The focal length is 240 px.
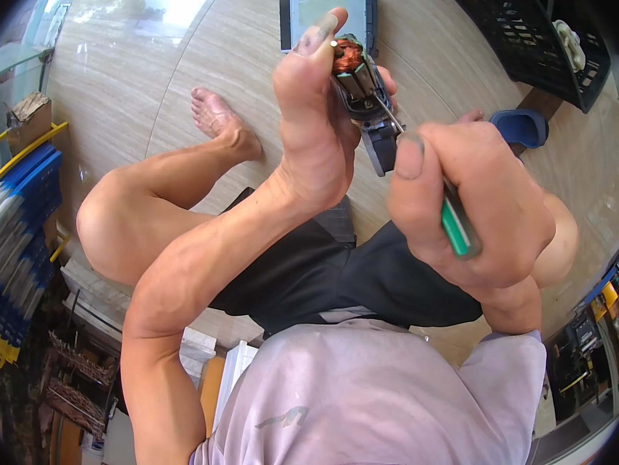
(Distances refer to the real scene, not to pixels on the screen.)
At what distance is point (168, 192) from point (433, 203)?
0.310m

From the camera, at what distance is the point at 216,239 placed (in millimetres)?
178

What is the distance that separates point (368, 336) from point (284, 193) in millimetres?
234

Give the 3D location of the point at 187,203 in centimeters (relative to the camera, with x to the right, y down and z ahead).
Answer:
(-18.5, -4.5, 32.5)

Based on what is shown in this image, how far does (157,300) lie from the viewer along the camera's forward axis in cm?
18.6

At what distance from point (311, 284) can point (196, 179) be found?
0.246m

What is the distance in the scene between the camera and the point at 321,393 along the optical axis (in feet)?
0.631

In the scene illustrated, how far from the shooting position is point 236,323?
1488 millimetres

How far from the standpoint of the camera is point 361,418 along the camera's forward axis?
16.2 cm

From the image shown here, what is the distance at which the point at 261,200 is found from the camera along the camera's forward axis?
16.7cm

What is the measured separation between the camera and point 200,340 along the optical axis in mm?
1214

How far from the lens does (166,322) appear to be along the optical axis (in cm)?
19.5

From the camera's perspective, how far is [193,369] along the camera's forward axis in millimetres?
1249

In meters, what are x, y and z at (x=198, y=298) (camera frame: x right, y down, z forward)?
(-0.104, 0.061, 0.199)

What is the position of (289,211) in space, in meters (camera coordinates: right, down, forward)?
(-0.014, -0.015, 0.167)
